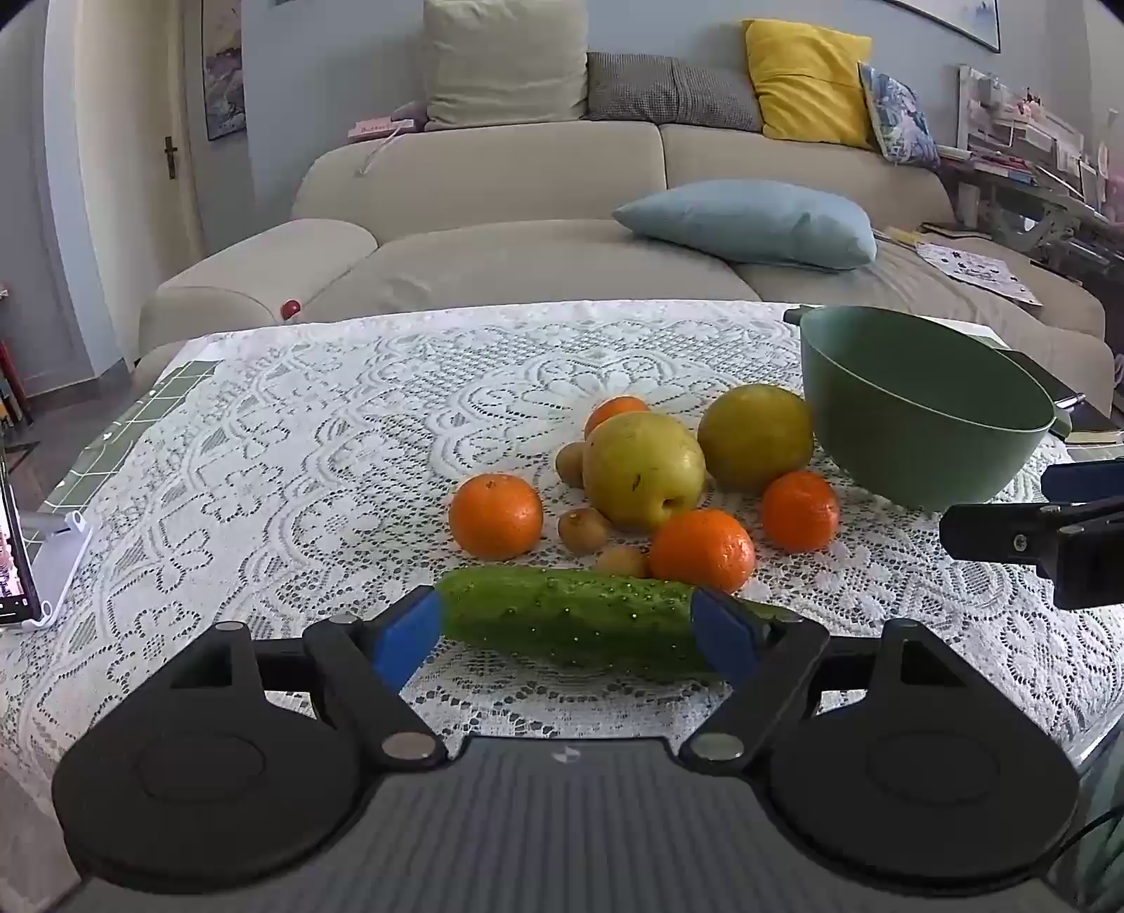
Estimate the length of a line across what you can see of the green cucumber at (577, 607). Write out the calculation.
Actual size ~ 3.9 cm
Opposite edges: (570, 665), (583, 570)
Size in the image = sqrt((583 - 570)**2 + (665 - 570)**2) = 96 px
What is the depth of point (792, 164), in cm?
115.5
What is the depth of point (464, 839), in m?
0.045
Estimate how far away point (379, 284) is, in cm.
73.9
